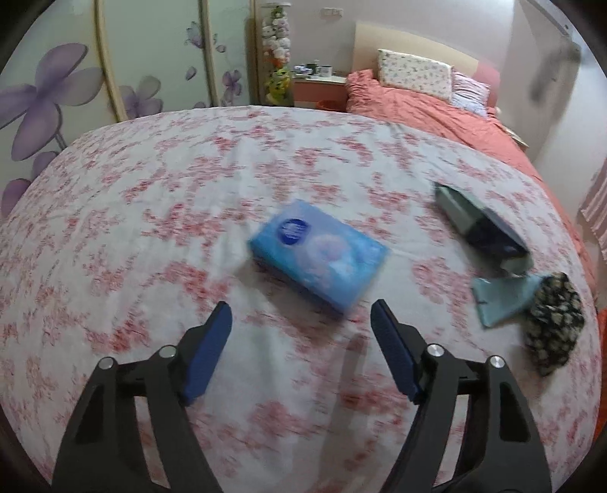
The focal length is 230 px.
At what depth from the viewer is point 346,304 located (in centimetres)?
11.9

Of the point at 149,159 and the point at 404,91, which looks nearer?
the point at 149,159

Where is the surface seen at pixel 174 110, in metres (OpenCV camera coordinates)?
(-0.667, -0.714, 0.927)

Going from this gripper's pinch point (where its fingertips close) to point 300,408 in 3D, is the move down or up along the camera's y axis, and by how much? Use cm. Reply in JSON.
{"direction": "down", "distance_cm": 4.6}

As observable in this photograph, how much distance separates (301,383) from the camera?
4.17 inches

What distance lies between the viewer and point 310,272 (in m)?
0.13

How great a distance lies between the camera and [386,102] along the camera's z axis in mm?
1143

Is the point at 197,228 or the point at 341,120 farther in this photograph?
the point at 341,120

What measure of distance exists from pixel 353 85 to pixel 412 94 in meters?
0.48

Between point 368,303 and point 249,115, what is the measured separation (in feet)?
1.01

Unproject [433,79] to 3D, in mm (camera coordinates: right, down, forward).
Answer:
(1088, -1405, 1331)

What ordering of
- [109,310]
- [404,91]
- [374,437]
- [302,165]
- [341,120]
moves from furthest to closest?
[404,91] → [341,120] → [302,165] → [109,310] → [374,437]

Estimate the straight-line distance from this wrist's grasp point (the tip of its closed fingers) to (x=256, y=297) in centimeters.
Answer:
2.8

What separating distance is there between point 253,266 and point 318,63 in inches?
88.16

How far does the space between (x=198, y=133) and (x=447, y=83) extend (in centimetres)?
213.7

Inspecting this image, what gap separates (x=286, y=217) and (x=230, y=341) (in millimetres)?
84

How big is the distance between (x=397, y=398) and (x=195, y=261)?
0.499ft

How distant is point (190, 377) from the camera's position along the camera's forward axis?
0.212 ft

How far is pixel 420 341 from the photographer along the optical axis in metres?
0.08

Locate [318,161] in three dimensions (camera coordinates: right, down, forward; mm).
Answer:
(16, -87, 224)

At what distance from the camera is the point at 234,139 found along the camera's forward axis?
25.2 centimetres

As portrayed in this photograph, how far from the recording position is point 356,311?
132mm

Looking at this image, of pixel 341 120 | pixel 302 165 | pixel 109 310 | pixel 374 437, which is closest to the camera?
pixel 374 437

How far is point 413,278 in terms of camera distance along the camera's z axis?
5.74 inches

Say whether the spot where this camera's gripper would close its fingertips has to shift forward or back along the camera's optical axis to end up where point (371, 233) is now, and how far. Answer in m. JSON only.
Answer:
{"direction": "forward", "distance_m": 0.038}

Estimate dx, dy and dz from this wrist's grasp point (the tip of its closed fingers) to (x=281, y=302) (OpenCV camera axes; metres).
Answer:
(-0.012, -0.003, 0.004)

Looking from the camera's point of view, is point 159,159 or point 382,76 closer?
point 159,159
